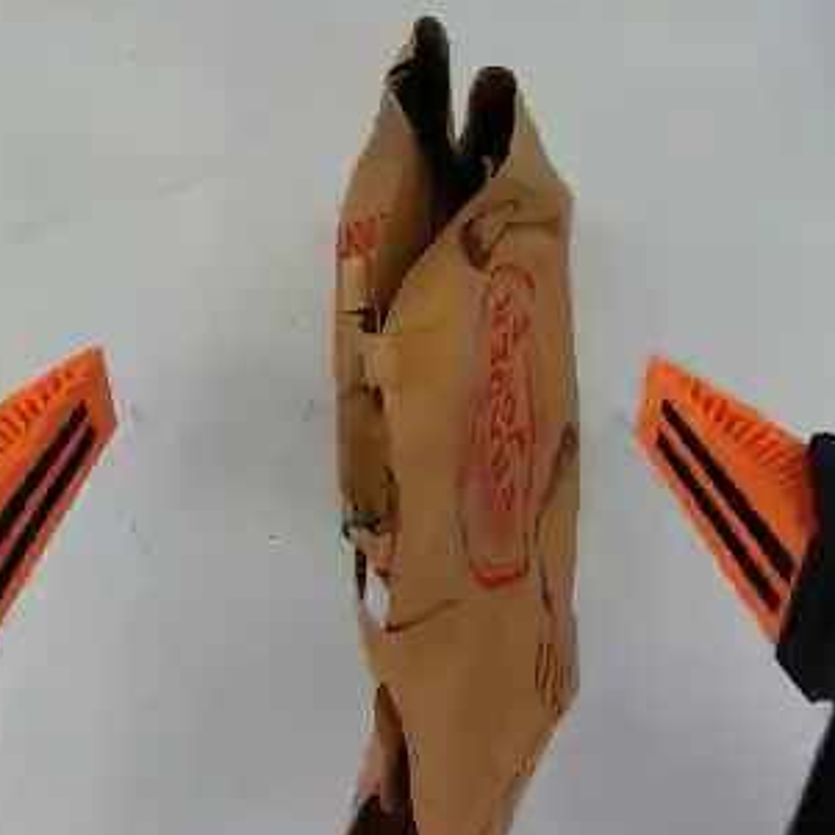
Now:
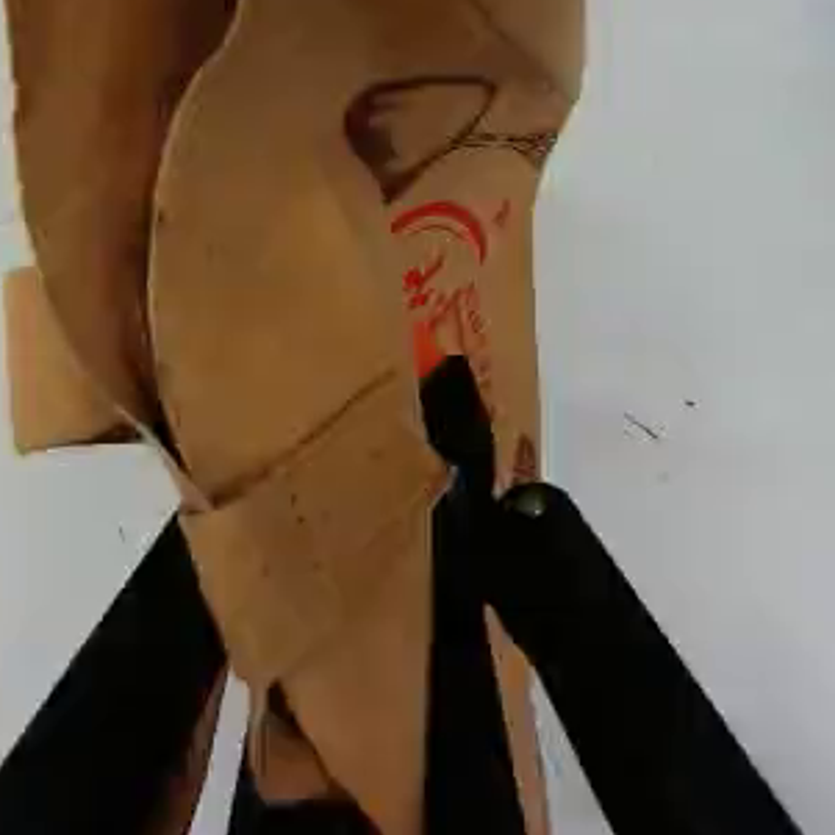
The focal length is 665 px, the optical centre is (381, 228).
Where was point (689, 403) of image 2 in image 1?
hidden
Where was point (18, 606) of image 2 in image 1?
[34, 600]
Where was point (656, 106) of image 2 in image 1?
[643, 121]
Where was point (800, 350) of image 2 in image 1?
[782, 354]
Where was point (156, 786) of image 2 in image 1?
on the gripper
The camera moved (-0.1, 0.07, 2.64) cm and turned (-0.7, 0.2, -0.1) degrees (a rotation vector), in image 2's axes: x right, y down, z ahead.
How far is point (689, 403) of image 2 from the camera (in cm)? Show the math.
Same point in image 1: hidden, so can't triangulate
Depth by eye ≈ 52.2 cm
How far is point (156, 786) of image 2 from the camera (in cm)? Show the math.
Same point in image 1: it moves with the camera, so can't triangulate
Depth by eye ≈ 10.0 cm
